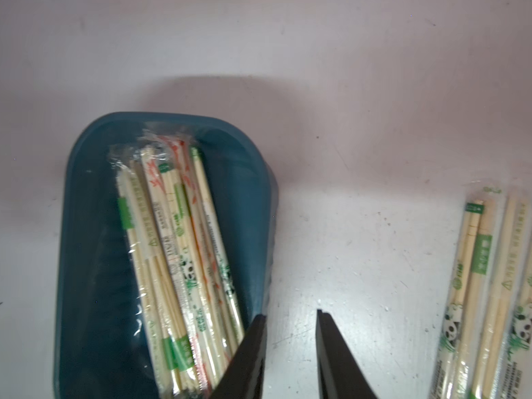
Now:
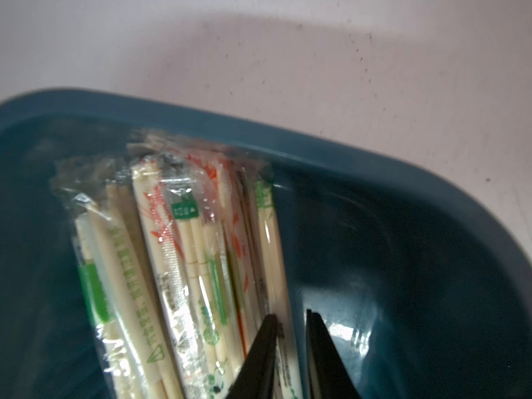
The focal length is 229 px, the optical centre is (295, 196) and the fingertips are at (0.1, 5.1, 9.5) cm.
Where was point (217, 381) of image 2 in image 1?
[184, 258]
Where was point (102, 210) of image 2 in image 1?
[128, 169]
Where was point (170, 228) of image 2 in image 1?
[158, 177]
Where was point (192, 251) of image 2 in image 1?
[168, 188]
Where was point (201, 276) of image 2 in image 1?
[173, 200]
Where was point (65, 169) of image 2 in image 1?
[112, 149]
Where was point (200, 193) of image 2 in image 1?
[170, 159]
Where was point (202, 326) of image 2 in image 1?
[174, 226]
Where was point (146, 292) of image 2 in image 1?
[147, 210]
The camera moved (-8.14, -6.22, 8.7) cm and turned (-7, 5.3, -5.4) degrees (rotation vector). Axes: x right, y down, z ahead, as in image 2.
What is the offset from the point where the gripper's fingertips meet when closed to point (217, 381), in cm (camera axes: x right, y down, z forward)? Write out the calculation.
Same point in image 1: (184, 258)
Lens distortion: small
Without the rotation = (184, 258) rotated by (7, -5.3, 5.4) degrees = (155, 219)
Shift in y = 219 − 381 = -162 px
Pixels from centre = 219 − 196 = 23 px
Depth = (focal length × move down − pixels from centre × move ahead) ÷ shift = (229 × (-6.22) − 23 × 8.7) ÷ (-162) = (-1424.38 − 200.1) ÷ (-162) = -1624.48 ÷ (-162) = 10.0 cm
Right of the camera ≈ -3.4 cm
Down from the camera ≈ 7.6 cm
Offset = (right, down, depth) − fingertips = (-3.4, 7.6, 10.0) − (0.1, 5.1, 9.5) = (-3.5, 2.5, 0.5) cm
Between the fingers? no
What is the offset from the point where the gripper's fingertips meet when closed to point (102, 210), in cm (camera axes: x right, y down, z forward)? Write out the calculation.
Same point in image 1: (128, 169)
Lens distortion: small
Without the rotation = (128, 169) rotated by (7, -5.3, 5.4) degrees = (93, 118)
Shift in y = 118 − 210 = -92 px
Pixels from centre = 118 − 196 = -78 px
Depth = (focal length × move down − pixels from centre × move ahead) ÷ shift = (229 × (-6.22) − (-78) × 8.7) ÷ (-92) = (-1424.38 − (-678.6)) ÷ (-92) = -745.78 ÷ (-92) = 8.1 cm
Right of the camera = (x − centre x) × depth ÷ focal length = (102 − 295) × 8.1 ÷ 229 = -6.8 cm
Down from the camera = (y − centre y) × depth ÷ focal length = (210 − 196) × 8.1 ÷ 229 = 0.5 cm
Offset = (right, down, depth) − fingertips = (-6.8, 0.5, 8.1) − (0.1, 5.1, 9.5) = (-6.9, -4.6, -1.4) cm
Between the fingers? no
